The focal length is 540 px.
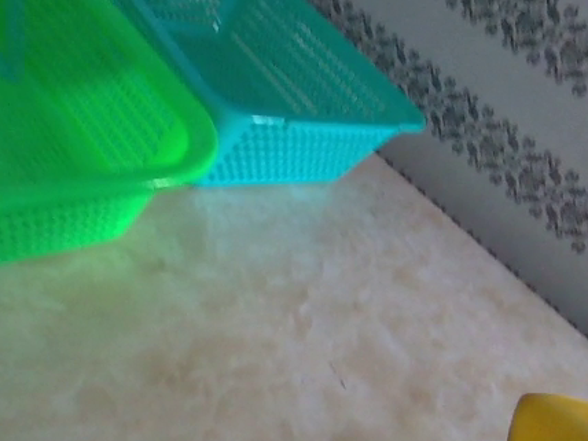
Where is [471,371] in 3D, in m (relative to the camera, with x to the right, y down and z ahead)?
(0.146, 0.125, 0.464)

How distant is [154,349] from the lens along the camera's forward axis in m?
0.327

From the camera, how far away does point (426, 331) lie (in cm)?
47.4

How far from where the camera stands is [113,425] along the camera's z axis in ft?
0.919

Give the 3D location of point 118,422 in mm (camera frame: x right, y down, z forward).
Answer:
(-95, 109, 283)

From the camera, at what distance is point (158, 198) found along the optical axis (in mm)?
429

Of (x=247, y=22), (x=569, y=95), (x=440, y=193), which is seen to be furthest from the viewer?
(x=440, y=193)

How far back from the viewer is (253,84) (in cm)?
65.6

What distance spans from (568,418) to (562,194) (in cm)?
62.9

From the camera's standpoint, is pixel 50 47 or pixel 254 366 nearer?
pixel 254 366

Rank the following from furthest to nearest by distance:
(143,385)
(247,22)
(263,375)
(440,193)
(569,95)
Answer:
(440,193) → (247,22) → (569,95) → (263,375) → (143,385)

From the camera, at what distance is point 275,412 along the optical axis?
33.8cm

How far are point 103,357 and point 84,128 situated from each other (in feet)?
0.650

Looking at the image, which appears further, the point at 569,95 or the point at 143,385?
the point at 569,95

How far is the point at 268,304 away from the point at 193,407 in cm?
11.2

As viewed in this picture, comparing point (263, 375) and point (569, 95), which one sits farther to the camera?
point (569, 95)

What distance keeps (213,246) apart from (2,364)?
0.183m

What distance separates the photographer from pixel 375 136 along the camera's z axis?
0.509m

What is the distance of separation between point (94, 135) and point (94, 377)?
20.0 centimetres

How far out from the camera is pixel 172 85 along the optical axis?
14.57 inches

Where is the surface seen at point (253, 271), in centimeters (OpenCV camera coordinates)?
(-3.2, 4.0, 42.3)

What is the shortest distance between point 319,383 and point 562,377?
10.88 inches

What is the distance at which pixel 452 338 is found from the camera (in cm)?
48.5
